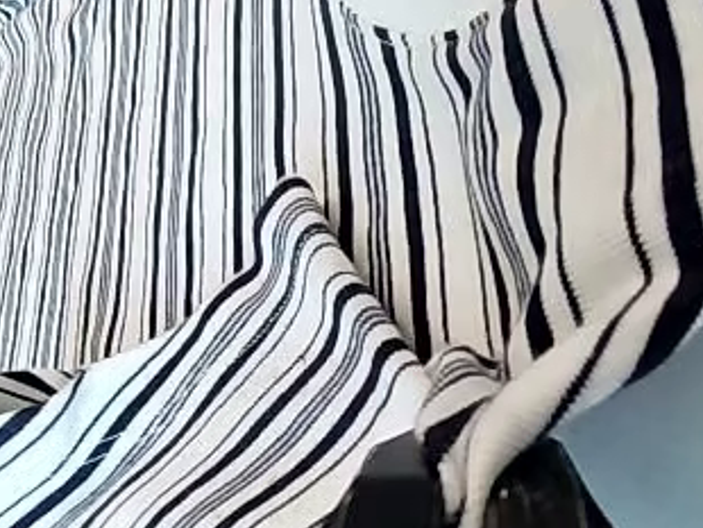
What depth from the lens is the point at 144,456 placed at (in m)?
0.155

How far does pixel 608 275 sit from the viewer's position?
0.086m

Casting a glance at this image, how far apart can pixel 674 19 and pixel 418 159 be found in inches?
2.20

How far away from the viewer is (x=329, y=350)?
128 millimetres

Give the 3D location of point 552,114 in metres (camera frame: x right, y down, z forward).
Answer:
(0.031, -0.023, 0.109)

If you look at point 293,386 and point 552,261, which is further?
point 293,386

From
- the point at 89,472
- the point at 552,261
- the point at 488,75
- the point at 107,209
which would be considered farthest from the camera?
the point at 107,209

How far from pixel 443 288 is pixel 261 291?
4.3 cm

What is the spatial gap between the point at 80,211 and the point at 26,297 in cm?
3.9

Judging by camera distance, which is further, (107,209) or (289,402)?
(107,209)

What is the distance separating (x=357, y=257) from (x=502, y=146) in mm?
38

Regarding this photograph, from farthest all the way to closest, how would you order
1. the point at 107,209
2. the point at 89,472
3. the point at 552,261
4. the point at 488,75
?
the point at 107,209 → the point at 89,472 → the point at 488,75 → the point at 552,261

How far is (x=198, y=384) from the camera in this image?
0.495 ft

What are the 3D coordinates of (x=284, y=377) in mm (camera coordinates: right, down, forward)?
(-13, 22, 134)

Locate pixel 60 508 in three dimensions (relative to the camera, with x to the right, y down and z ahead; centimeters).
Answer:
(-6.7, 5.8, 16.9)

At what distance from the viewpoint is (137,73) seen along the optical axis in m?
0.266

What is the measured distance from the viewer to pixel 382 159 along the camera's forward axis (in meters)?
0.149

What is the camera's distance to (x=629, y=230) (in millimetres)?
86

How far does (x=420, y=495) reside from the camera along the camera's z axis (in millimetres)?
68

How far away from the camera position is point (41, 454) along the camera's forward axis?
0.167 meters

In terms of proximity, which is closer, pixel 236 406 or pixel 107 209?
pixel 236 406

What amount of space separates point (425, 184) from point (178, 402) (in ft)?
0.229
